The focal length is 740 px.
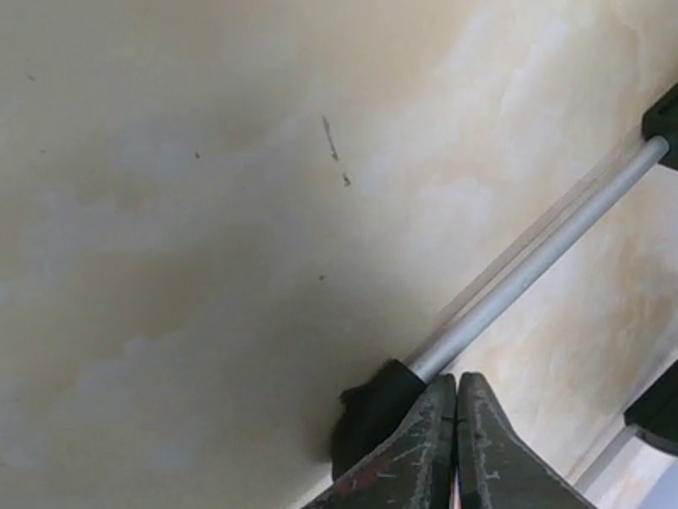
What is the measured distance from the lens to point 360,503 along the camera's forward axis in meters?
0.081

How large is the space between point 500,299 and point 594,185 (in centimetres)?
3.6

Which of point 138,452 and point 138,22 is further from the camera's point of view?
point 138,452

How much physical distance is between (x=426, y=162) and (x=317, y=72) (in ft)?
0.094

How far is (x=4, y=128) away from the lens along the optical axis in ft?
0.236

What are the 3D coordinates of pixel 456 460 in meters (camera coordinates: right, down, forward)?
(0.017, 0.030, 0.104)

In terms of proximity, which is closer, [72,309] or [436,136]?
[72,309]

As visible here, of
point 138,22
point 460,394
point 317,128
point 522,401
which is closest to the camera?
point 138,22

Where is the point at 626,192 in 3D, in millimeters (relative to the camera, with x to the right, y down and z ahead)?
(68, -15, 166)

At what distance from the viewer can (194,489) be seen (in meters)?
0.116

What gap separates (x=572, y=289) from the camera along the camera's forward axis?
0.594ft

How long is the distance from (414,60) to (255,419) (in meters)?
0.059

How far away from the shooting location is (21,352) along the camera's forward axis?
0.276ft

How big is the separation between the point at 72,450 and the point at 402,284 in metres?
0.056

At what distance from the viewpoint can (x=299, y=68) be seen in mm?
90

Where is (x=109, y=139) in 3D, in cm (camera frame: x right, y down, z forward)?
(-2.2, -1.1, 7.9)

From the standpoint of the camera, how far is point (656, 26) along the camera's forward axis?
0.144 metres

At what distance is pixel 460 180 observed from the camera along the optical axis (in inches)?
4.86

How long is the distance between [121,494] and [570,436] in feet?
0.592

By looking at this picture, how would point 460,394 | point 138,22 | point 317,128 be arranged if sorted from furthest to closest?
1. point 460,394
2. point 317,128
3. point 138,22

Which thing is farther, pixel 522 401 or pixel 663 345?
pixel 663 345

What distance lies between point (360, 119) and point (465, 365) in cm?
7.5

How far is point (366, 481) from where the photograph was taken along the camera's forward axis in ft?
0.292
